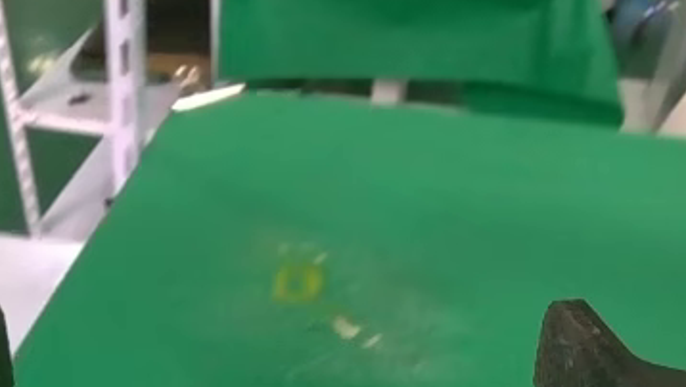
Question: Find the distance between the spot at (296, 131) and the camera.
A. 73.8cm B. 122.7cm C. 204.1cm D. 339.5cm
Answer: A

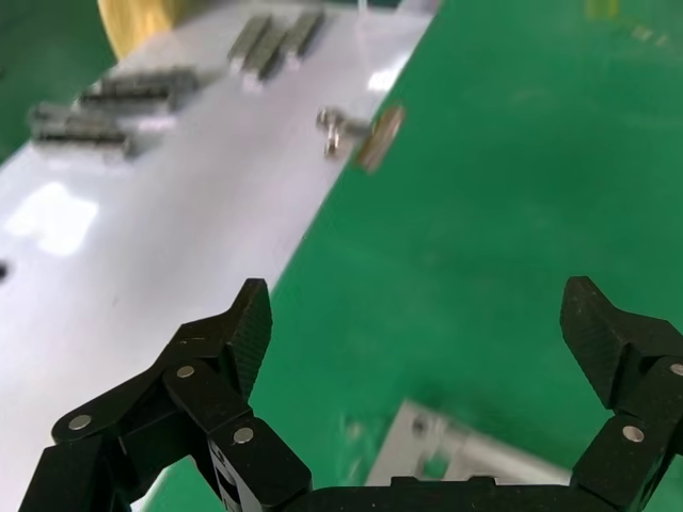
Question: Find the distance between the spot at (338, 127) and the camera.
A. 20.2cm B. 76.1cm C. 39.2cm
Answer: C

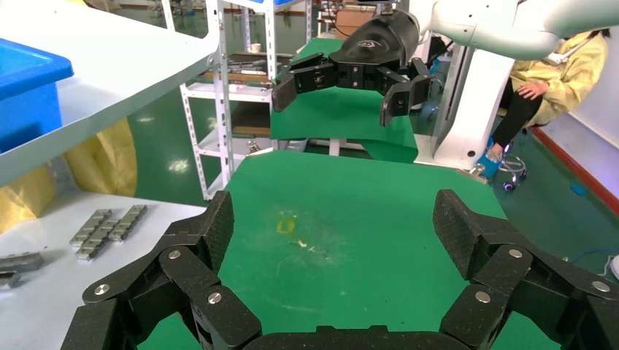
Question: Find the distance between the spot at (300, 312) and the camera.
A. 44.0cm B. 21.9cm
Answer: A

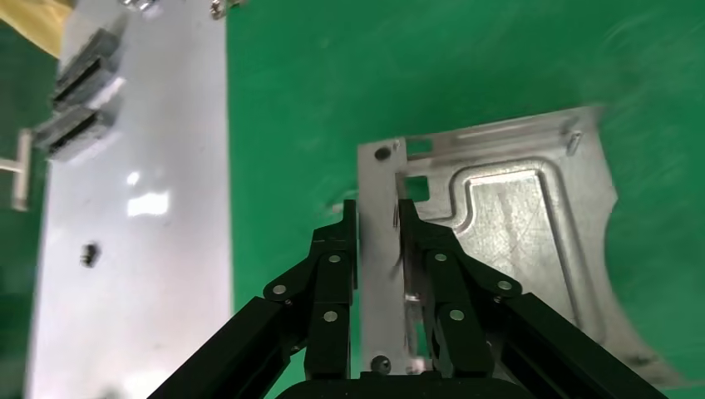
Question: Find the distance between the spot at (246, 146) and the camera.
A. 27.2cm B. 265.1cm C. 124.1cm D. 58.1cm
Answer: A

